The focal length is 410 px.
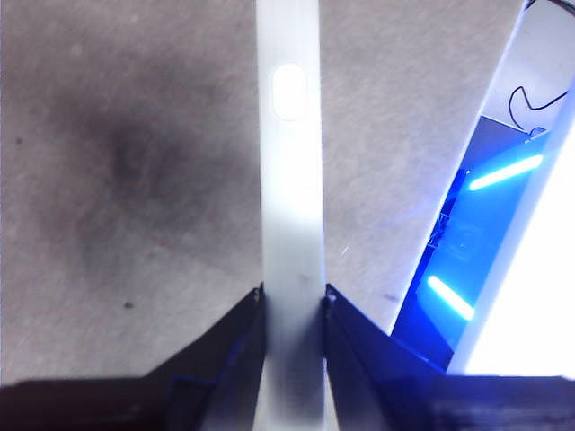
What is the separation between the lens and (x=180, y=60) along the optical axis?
0.809ft

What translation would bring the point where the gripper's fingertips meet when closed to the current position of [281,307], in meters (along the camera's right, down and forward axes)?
(-0.005, -0.004, -0.009)

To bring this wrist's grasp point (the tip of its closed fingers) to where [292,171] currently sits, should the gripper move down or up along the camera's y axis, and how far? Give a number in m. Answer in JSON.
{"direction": "up", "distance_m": 0.042}

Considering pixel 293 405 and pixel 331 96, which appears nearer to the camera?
pixel 293 405

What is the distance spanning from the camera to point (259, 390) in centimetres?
11.5

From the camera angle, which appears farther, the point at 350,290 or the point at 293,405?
the point at 350,290

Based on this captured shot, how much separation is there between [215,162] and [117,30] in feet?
0.326

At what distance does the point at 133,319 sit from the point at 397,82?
0.702ft

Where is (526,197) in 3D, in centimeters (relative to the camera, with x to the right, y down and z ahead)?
(14.3, -1.2, 25.2)

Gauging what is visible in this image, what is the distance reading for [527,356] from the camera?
0.244 m

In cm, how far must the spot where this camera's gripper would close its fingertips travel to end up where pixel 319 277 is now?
1.6

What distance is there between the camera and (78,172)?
9.83 inches

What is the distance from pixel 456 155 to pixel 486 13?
84 millimetres

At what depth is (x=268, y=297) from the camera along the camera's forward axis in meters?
0.115

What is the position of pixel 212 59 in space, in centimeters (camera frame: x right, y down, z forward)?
(-4.9, -9.4, 24.6)

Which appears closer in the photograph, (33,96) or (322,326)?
(322,326)

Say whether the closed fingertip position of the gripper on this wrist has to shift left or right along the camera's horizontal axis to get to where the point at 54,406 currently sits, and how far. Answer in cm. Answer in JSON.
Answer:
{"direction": "left", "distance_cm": 3.2}

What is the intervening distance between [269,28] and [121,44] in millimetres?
174

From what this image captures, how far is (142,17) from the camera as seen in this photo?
247 mm

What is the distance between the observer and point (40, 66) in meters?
0.250

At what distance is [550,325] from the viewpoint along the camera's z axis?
24.4cm

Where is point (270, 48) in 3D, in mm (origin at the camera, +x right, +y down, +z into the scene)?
(-6, -46, 113)

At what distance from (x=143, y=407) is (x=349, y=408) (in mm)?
56

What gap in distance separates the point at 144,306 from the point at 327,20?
0.205m

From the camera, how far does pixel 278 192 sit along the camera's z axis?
0.113 m
